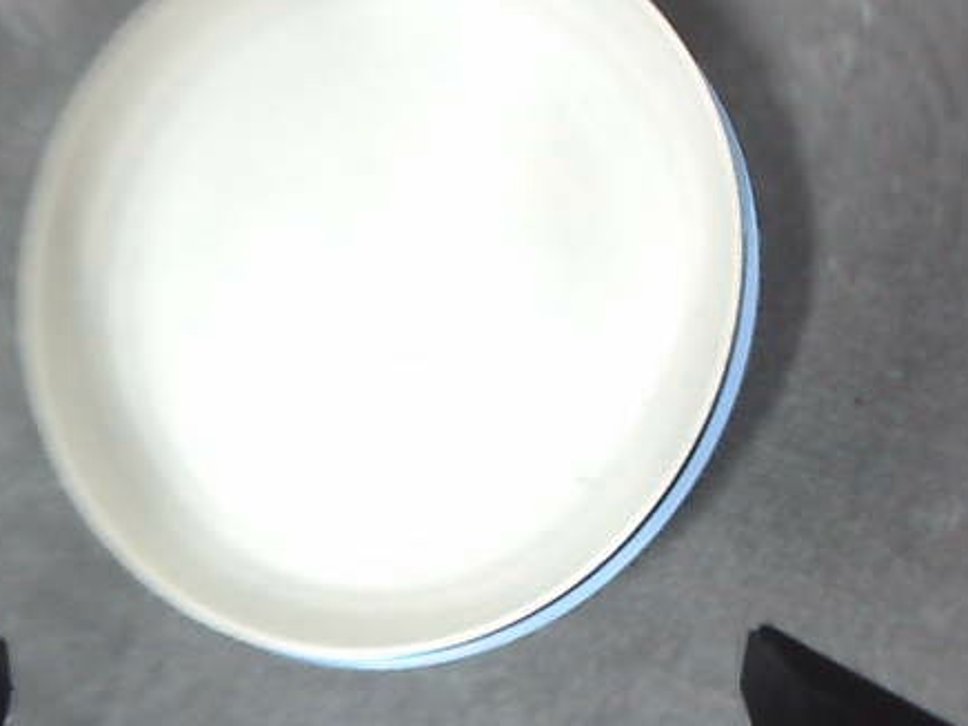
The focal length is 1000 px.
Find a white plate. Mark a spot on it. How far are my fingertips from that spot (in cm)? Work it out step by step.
Where the fingertips would meet: at (383, 661), depth: about 12.3 cm
White plate: at (385, 251), depth: about 29.4 cm
Forward = object depth - fingertip depth = 29.4 - 12.3 = 17.1 cm
Right of the fingertips: about 0.2 cm
Down from the fingertips: about -7.9 cm
Distance = sqrt(forward^2 + right^2 + down^2) = sqrt(17.1^2 + 0.2^2 + (-7.9)^2) = 18.8 cm
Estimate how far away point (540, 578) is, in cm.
25.6
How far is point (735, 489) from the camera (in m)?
0.255
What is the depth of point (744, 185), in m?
0.238
